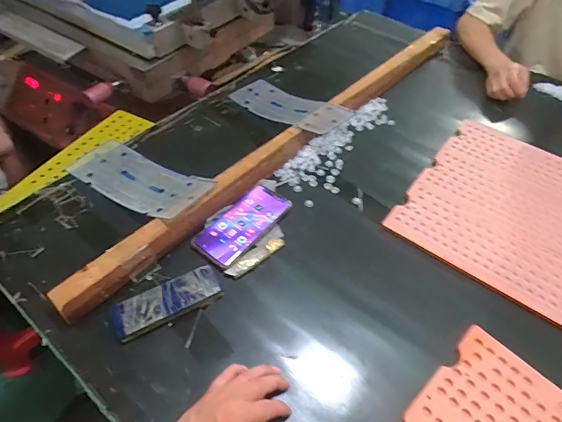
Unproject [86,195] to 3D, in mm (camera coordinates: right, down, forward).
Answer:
(-330, -26, 665)

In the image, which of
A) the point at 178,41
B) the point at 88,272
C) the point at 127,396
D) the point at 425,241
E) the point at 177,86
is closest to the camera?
the point at 127,396

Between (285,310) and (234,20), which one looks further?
(234,20)

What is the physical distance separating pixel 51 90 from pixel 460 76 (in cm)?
115.8

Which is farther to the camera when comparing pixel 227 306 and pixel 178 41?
pixel 178 41

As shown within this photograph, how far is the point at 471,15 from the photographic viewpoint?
3.297 feet

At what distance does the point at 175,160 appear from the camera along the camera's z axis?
2.701 ft

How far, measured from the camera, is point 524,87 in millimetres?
834

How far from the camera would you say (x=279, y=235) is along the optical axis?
0.627 meters

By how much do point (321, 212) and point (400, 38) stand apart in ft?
2.406

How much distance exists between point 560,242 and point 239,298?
0.518 metres

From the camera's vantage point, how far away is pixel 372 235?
25.27 inches

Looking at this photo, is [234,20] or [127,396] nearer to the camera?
[127,396]

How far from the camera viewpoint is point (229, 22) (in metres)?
0.981

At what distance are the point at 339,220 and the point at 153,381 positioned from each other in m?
0.362

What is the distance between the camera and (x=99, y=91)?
34.93 inches

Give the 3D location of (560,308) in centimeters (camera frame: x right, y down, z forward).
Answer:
(39.5, 13.8, 55.3)

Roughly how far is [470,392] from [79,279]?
520mm

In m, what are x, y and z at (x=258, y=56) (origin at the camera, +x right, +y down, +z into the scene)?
(-0.066, -0.462, 1.171)

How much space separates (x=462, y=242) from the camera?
24.34 inches

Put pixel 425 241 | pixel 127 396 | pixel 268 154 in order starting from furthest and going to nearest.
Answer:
pixel 268 154, pixel 425 241, pixel 127 396

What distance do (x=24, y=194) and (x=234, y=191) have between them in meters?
0.353

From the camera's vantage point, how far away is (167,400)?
0.467m
